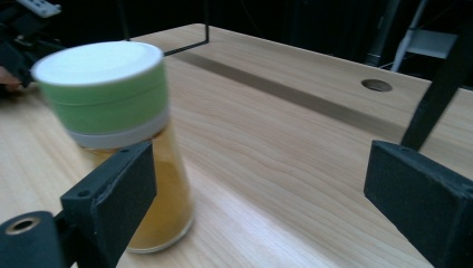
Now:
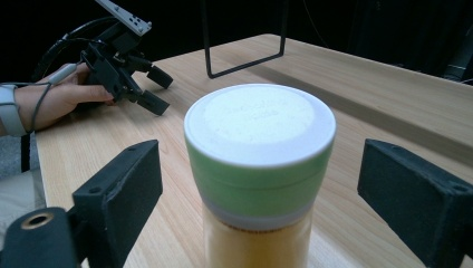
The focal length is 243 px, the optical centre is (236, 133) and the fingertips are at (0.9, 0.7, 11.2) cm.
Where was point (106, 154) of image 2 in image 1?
[18, 144]
